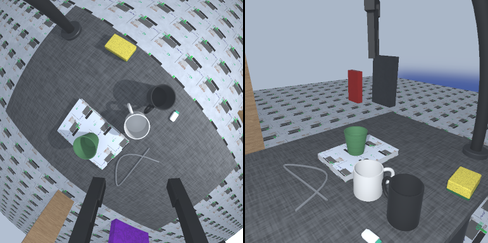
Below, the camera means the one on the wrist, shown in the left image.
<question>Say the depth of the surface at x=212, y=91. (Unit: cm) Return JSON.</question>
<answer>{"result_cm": 101.5}</answer>
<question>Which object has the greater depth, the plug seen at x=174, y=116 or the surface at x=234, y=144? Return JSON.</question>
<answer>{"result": "surface at x=234, y=144"}</answer>
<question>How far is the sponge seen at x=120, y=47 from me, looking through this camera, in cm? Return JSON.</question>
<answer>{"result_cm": 39.4}</answer>
